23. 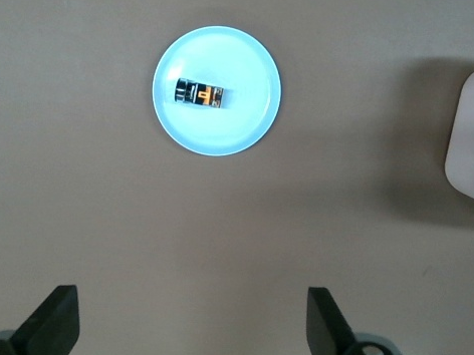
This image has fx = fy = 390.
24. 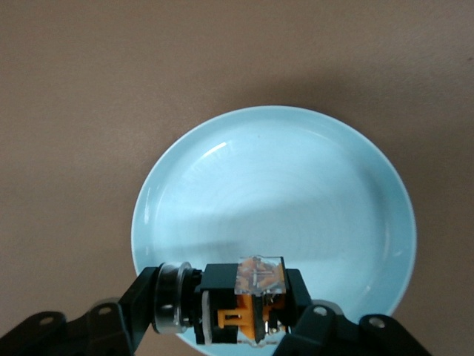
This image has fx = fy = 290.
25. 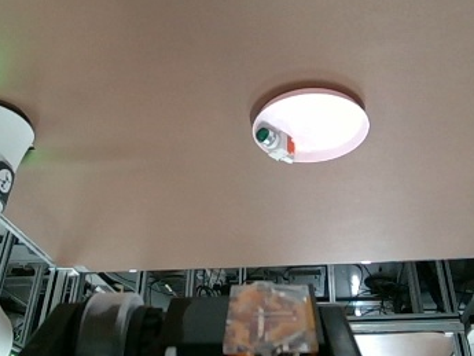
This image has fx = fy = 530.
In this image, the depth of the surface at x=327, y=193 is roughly 1.071 meters.
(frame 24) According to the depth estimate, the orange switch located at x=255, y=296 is 0.125 meters from the camera.
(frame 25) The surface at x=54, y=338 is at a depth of 0.136 meters.
